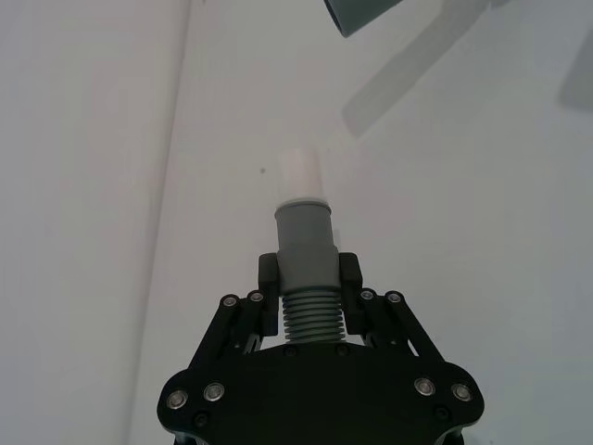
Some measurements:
In the comparison between the short tube located at <307, 311> and the spot at <25, 346>, the closer to the camera is the short tube located at <307, 311>.
The Euclidean distance from the spot at <440, 391> to the short tube located at <307, 311> measures 53 mm.
Measured from the camera, the spot at <297, 415> is 78 mm away.
The depth of the spot at <440, 391> is 84 mm.
In camera coordinates, the spot at <282, 17> has a depth of 297 mm.
The spot at <267, 416> and the spot at <306, 268> sit about 62 mm from each other.
The vector from the spot at <282, 17> to the spot at <25, 346> has a length of 371 mm.
